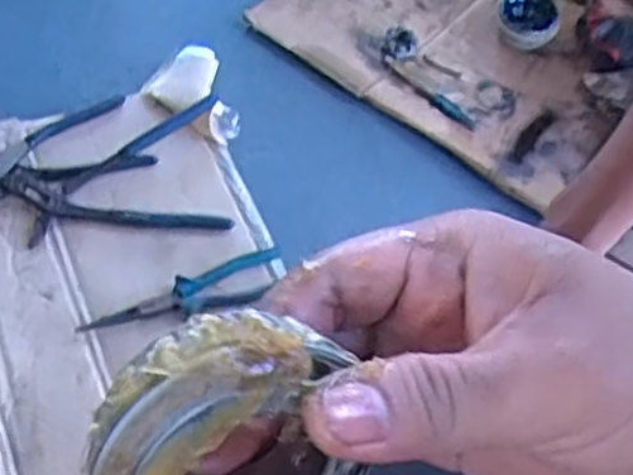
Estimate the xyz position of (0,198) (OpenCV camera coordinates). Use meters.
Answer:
(-0.308, -0.038, 0.861)

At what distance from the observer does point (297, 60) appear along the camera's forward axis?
1004mm

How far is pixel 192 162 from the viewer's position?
3.006ft

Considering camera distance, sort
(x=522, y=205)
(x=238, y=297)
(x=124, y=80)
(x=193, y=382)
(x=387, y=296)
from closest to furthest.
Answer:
(x=193, y=382) < (x=387, y=296) < (x=238, y=297) < (x=522, y=205) < (x=124, y=80)

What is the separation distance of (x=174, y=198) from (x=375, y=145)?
214 millimetres

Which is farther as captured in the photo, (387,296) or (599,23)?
(599,23)

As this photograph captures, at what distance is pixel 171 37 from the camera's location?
1032mm

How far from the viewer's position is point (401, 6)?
42.06 inches

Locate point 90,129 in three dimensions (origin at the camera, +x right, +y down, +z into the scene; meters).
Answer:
(-0.240, -0.115, 0.938)

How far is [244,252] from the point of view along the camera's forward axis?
33.25 inches

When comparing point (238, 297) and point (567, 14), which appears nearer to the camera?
point (238, 297)

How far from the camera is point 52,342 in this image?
0.786 m

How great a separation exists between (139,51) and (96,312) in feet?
1.243

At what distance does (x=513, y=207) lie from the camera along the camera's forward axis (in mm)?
910

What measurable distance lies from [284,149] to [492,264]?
702 mm

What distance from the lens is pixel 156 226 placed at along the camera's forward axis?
0.859m

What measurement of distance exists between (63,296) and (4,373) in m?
0.088

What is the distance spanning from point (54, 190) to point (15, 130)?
0.326 ft

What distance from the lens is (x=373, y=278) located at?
22.9cm

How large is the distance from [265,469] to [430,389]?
58 millimetres

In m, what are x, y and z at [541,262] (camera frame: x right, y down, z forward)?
(0.056, 0.006, 0.223)

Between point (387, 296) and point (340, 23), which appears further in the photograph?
point (340, 23)

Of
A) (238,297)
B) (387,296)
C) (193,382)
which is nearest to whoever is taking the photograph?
(193,382)
